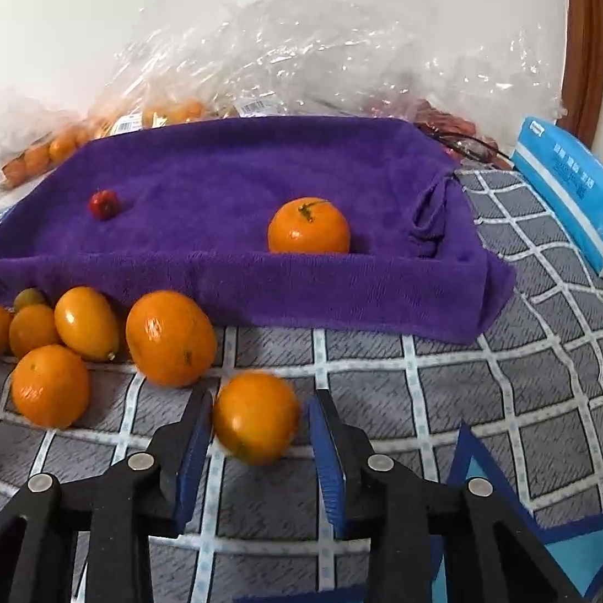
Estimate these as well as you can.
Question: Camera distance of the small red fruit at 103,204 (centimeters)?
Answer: 23.5 centimeters

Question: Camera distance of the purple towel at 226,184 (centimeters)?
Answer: 25.5 centimeters

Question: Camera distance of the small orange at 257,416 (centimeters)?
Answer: 10.8 centimeters

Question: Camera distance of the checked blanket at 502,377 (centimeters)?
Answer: 12.6 centimeters

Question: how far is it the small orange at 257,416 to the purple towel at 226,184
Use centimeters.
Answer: 20.1 centimeters

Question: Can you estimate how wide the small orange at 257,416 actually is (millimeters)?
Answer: 30 millimeters

